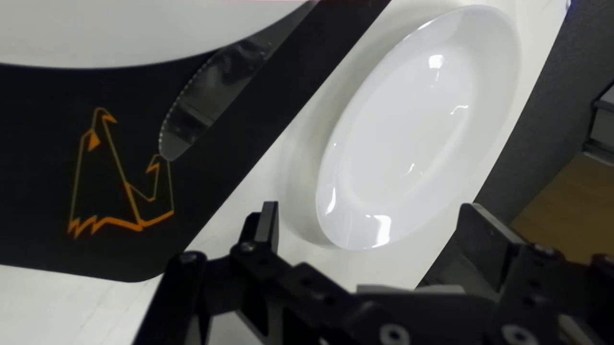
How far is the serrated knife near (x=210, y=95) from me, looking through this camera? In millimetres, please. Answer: 147
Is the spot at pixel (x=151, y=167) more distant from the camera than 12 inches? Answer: No
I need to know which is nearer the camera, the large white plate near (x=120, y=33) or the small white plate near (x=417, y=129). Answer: large white plate
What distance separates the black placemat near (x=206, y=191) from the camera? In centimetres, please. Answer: 17.6
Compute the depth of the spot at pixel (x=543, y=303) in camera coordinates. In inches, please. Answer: 3.2
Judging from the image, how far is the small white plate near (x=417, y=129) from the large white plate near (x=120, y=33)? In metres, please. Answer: 0.205
